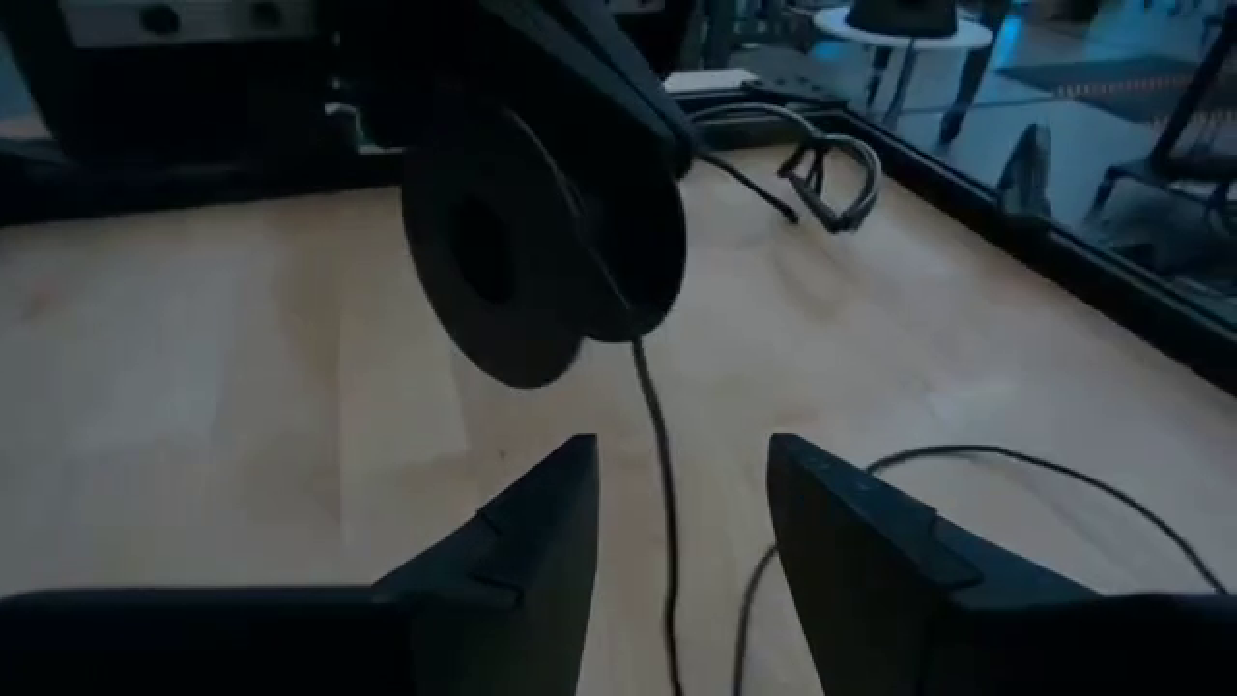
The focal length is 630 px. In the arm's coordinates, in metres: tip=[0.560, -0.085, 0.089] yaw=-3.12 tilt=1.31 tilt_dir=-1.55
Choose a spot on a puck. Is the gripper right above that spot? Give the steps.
Puck: at (609, 290)
Where the gripper would land: below the picture
Error right in the picture ≈ -0.014 m
Error up in the picture ≈ 0.043 m
Picture right, in the arm's axes = (cos(yaw), sin(yaw)) = (cos(-3.12), sin(-3.12)) = (-1.000, -0.022)
Picture up, in the arm's axes = (-sin(yaw), cos(yaw)) = (0.022, -1.000)
Move = error right · picture right + error up · picture up = -0.014 · (-1.000, -0.022) + 0.043 · (0.022, -1.000) = (0.015, -0.043) m
Goal = tip + move = (0.560, -0.085) + (0.015, -0.043) = (0.575, -0.128) m
Length of the move = √(0.015² + (-0.043)²) = 0.046 m
Lined up (within 0.02 m)? 0.046 ≥ 0.02, so no
